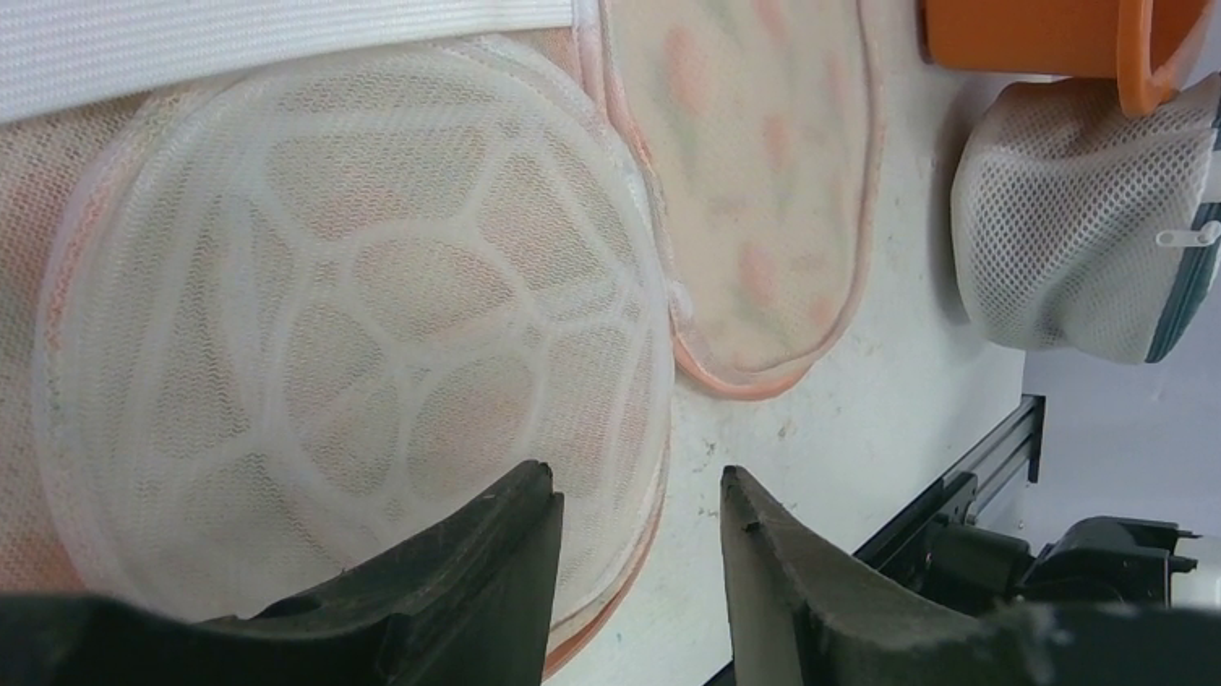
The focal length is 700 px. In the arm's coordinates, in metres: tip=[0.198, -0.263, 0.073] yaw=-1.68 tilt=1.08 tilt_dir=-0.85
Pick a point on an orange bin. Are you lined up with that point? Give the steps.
Orange bin: at (1129, 41)
Going straight down, the gripper lands at: (473, 437)
Offset right in the image ≈ 0.256 m
Offset up in the image ≈ 0.139 m
Image right, in the arm's axes = (cos(yaw), sin(yaw)) = (cos(-1.68), sin(-1.68)) = (-0.109, -0.994)
Image up, in the arm's axes = (-sin(yaw), cos(yaw)) = (0.994, -0.109)
Move = offset right × image right + offset up × image up = 0.256 × (-0.109, -0.994) + 0.139 × (0.994, -0.109) = (0.110, -0.270) m
Goal = tip + move = (0.198, -0.263) + (0.110, -0.270) = (0.308, -0.533) m
Length of the move = √(0.110² + (-0.270)²) = 0.292 m
Lined up (within 0.02 m)? 0.292 ≥ 0.02, so no
